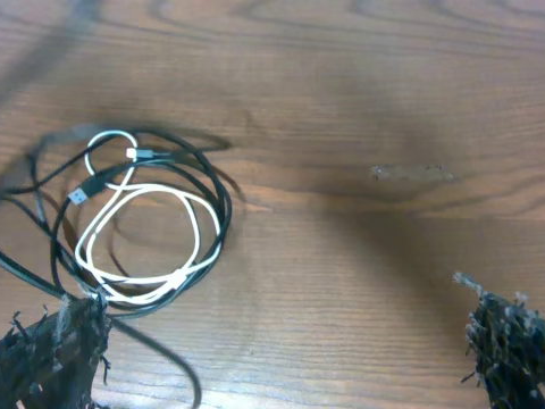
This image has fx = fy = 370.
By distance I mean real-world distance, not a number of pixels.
the spot at pixel (179, 126) / the spot at pixel (97, 311) distance - 31 cm
est. distance the spot at pixel (72, 275) to the spot at pixel (382, 248) - 29 cm
range to the spot at pixel (97, 311) - 10 cm
